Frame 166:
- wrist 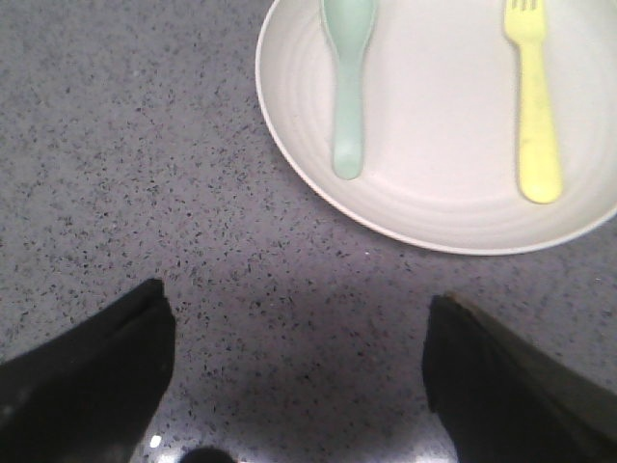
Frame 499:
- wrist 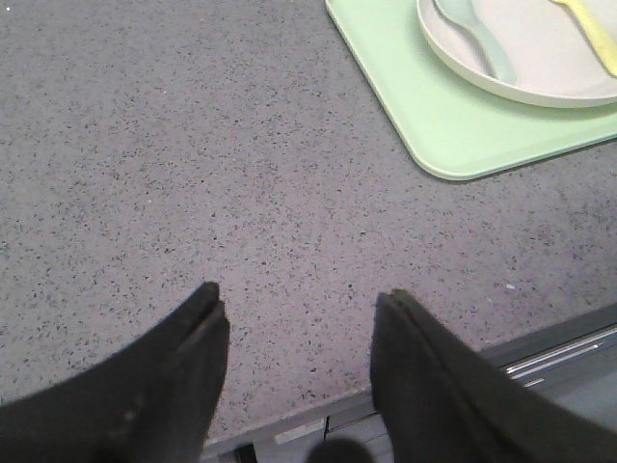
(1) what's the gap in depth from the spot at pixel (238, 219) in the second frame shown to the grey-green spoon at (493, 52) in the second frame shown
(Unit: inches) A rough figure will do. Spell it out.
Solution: three inches
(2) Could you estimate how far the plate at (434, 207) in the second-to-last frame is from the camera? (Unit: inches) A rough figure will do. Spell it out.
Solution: ten inches
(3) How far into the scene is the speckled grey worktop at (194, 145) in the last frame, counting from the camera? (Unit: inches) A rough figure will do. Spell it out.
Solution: fifteen inches
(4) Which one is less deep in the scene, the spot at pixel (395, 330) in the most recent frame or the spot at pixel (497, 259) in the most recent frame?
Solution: the spot at pixel (395, 330) in the most recent frame
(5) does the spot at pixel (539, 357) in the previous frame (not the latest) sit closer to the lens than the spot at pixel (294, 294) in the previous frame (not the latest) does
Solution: yes
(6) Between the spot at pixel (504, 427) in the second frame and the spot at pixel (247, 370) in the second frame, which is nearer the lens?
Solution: the spot at pixel (504, 427) in the second frame
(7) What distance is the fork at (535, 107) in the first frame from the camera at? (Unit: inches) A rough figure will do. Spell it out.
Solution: eleven inches
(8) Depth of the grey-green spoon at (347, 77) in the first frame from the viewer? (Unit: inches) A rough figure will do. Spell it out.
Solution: eleven inches
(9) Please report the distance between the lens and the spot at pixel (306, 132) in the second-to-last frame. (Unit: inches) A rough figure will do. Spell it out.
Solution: eleven inches
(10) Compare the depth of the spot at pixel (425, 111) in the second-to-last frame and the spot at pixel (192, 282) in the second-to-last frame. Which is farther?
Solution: the spot at pixel (425, 111) in the second-to-last frame
